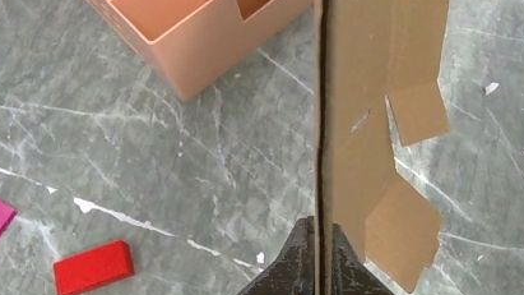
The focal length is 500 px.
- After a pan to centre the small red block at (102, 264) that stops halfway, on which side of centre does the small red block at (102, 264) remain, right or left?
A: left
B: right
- A
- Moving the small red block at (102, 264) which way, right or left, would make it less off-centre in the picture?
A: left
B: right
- B
